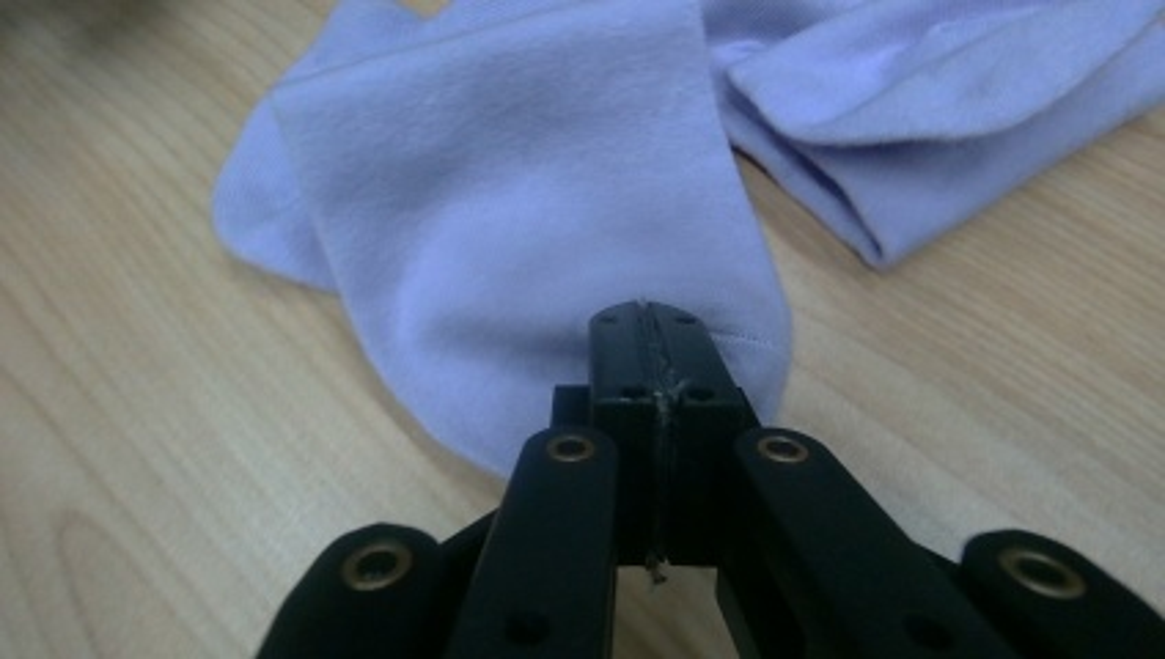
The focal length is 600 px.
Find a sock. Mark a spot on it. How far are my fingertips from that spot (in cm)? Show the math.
Where the fingertips would meet: at (628, 363), depth ≈ 11.2 cm
Sock: at (512, 166), depth ≈ 10.1 cm
Ahead = object depth - fingertip depth = 10.1 - 11.2 = -1.1 cm
Right of the fingertips ≈ -2.0 cm
Down from the fingertips ≈ -3.4 cm
Straight-line distance = √(ahead² + right² + down²) = √((-1.1)² + (-2.0)² + (-3.4)²) = 4.1 cm
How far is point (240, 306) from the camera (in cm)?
12.4
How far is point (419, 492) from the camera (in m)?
0.108
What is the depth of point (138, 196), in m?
0.135
